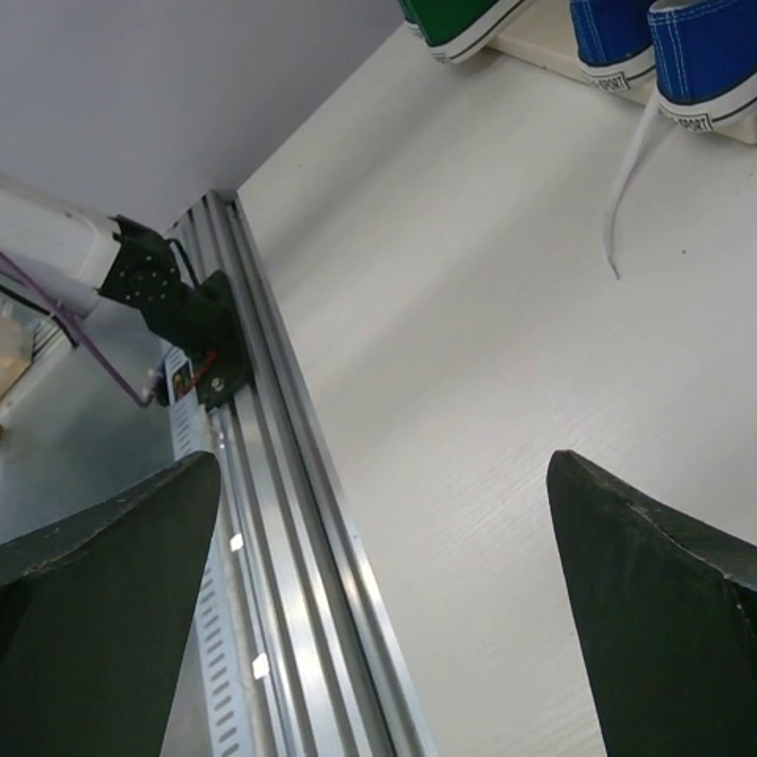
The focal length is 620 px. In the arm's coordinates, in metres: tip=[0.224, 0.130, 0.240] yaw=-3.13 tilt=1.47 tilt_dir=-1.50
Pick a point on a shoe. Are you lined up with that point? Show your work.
Shoe: at (612, 30)
Where the gripper would land, going straight down: (639, 632)
Offset right in the picture ~ 0.083 m (measured in the arm's xy plane; from this camera angle, the point appears left of the landing spot)
Offset up in the picture ~ 0.357 m
Picture right, in the arm's axes = (cos(yaw), sin(yaw)) = (cos(-3.13), sin(-3.13)) = (-1.000, -0.012)
Picture up, in the arm's axes = (-sin(yaw), cos(yaw)) = (0.012, -1.000)
Move = offset right * picture right + offset up * picture up = 0.083 * (-1.000, -0.012) + 0.357 * (0.012, -1.000) = (-0.079, -0.358) m
Target = tip + move = (0.224, 0.130) + (-0.079, -0.358) = (0.145, -0.228) m
Length of the move = sqrt((-0.079)**2 + (-0.358)**2) = 0.367 m
Lined up (within 0.02 m)? 0.367 >= 0.02, so no
